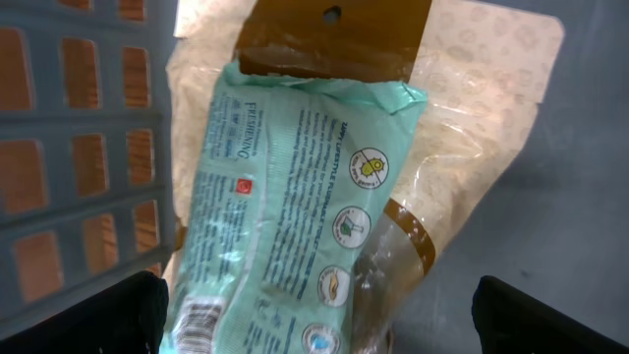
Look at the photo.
Please tell me how far I should go up or down in the gripper's frame to center on the teal pouch at pixel (309, 137). In millimeters, please.
37mm up
how far forward along the gripper's axis is the teal pouch at pixel (309, 137) relative to the finger tips
In millimeters, please.
approx. 31mm
